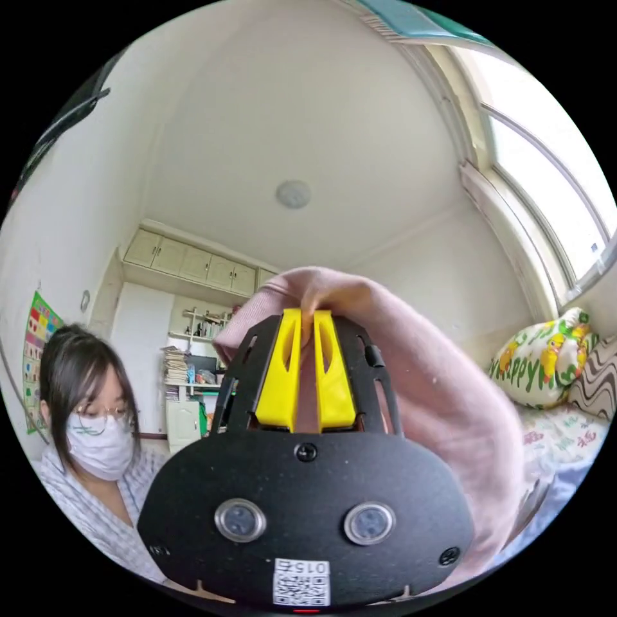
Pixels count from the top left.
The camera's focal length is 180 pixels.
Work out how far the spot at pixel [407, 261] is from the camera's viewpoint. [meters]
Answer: 2.594
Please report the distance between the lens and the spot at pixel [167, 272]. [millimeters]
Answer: 2115
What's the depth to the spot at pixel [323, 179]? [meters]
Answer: 1.730
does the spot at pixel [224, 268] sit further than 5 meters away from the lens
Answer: No
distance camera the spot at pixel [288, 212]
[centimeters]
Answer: 218.7
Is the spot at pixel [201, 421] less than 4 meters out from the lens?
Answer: Yes
